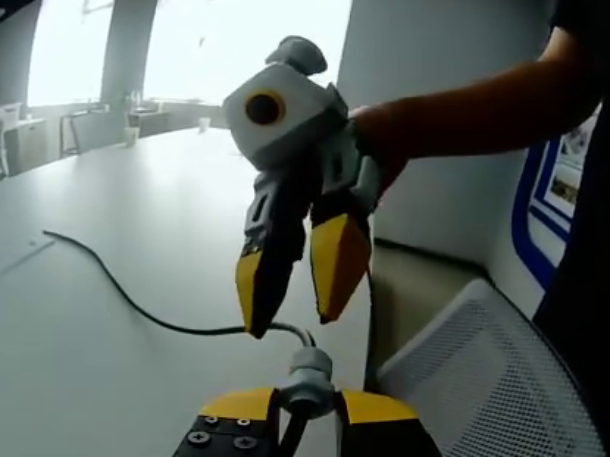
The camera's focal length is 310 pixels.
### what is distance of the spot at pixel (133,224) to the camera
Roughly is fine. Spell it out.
Twenty-two inches.

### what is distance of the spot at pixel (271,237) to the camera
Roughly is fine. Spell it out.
Seven inches.

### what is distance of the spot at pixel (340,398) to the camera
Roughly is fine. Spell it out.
Four inches.

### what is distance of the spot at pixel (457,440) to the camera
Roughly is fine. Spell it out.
Seven inches.

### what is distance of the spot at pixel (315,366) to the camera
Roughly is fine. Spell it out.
Five inches.

